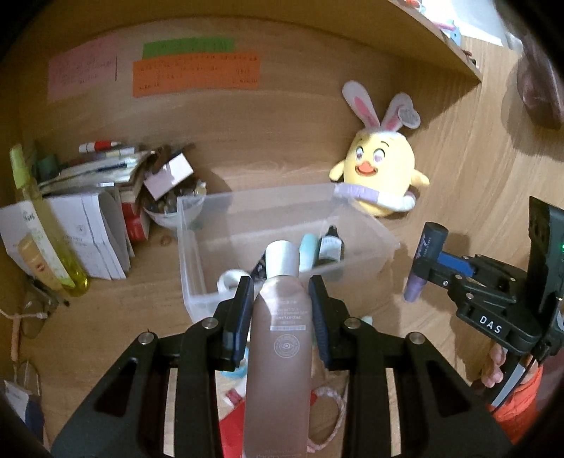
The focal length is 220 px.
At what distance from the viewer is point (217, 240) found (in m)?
0.32

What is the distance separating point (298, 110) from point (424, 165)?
28.4 centimetres

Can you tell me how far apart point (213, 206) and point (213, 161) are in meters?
0.12

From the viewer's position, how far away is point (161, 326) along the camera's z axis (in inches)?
7.97

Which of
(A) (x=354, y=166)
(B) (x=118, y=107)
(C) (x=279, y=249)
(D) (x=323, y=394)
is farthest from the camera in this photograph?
(A) (x=354, y=166)

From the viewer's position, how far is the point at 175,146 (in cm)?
31.7

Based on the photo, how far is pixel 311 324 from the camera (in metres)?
0.10

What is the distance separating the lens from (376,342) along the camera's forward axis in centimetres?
6.2

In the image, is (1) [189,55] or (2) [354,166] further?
(2) [354,166]

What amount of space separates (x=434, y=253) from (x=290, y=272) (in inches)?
5.50

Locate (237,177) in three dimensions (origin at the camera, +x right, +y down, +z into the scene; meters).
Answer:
(-0.085, -0.097, 0.403)

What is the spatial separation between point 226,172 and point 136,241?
0.675 ft

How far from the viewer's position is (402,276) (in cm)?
30.7

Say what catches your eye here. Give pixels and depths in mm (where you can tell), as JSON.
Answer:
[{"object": "dark dropper bottle", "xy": [329, 245], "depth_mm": 289}, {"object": "pink bottle", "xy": [280, 352], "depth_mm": 88}, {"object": "wooden desk", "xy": [428, 320], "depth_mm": 241}, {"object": "yellow spray bottle", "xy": [46, 225]}, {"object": "clear plastic bin", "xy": [197, 246]}, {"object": "yellow chick toy", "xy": [380, 176], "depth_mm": 355}]

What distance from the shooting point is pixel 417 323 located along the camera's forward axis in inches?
9.36

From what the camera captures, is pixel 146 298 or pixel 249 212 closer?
pixel 146 298

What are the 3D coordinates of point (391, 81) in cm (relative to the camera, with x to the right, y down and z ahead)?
(25.4, -33.7, 36.8)

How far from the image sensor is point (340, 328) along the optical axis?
74 mm
